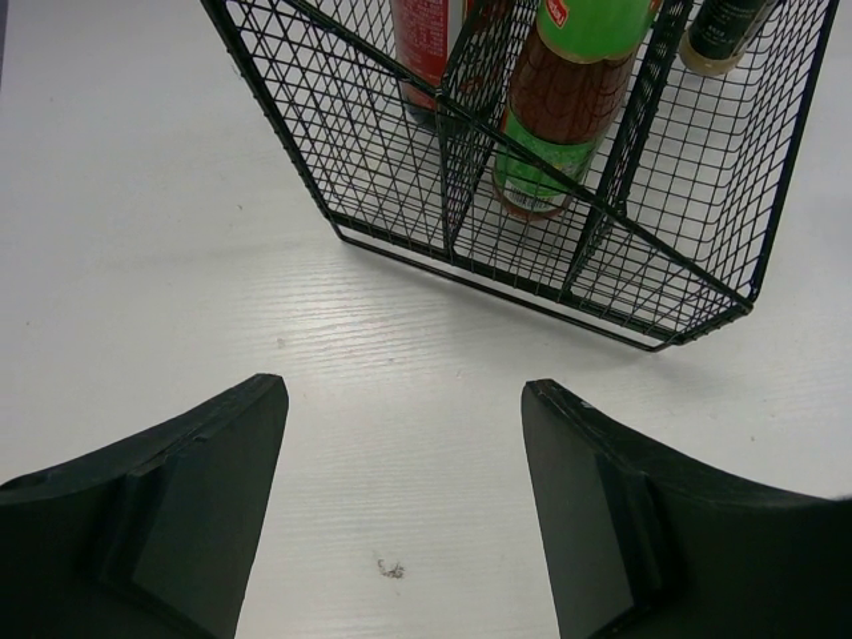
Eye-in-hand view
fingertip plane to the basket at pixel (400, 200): 208mm
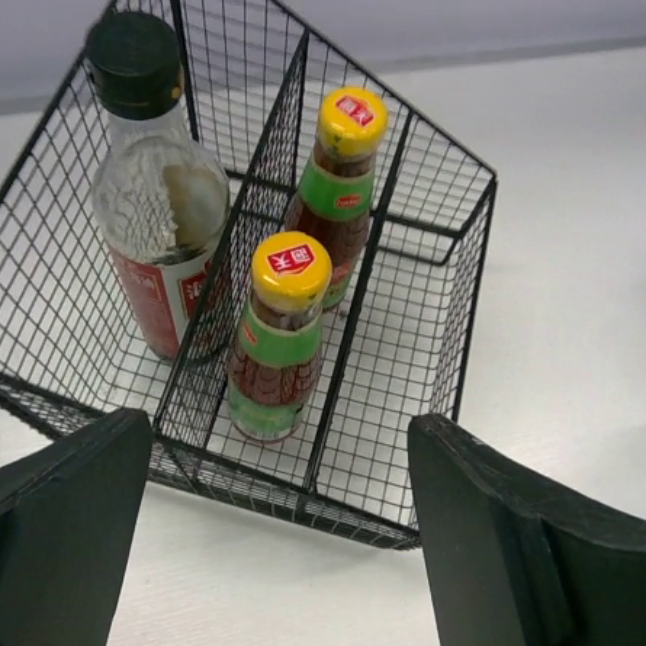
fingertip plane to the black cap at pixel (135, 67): 110mm
